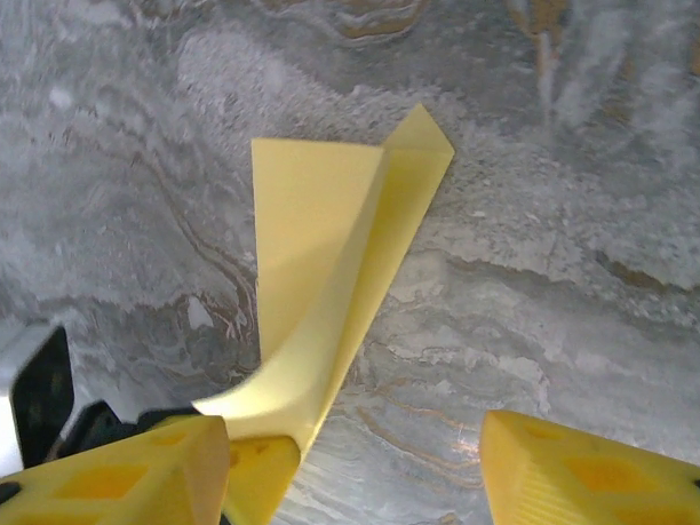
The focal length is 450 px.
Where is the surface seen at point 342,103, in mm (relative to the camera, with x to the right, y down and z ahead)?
(-3, -54, 152)

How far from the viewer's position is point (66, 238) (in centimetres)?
32.3

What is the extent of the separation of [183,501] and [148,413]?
14.8cm

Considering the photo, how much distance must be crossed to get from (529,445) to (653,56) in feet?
0.29

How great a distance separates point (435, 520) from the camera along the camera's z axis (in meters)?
0.16

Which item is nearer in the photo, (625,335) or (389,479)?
(625,335)

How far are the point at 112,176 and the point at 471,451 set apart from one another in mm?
243

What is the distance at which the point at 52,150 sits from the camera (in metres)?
0.31

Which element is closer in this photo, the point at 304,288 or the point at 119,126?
the point at 304,288

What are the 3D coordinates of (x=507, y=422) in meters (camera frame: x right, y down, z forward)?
(0.029, 0.030, 0.082)

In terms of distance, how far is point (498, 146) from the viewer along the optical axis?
0.12 metres

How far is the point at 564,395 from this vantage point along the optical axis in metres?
0.12

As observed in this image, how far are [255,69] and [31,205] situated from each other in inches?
11.28

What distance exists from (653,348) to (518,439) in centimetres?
5.8

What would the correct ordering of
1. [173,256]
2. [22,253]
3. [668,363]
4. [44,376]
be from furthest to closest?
[22,253], [173,256], [44,376], [668,363]

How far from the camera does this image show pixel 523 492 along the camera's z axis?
72 mm

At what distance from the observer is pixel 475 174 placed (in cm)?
12.8

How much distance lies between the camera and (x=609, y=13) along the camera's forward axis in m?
0.10

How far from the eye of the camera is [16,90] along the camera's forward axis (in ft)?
1.08

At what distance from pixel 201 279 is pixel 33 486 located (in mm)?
166

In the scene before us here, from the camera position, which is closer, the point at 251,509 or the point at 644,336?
the point at 644,336

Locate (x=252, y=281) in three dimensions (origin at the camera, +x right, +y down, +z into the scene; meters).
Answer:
(-0.044, 0.009, 0.201)

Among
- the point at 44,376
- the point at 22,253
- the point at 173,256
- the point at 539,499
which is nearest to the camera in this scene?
the point at 539,499
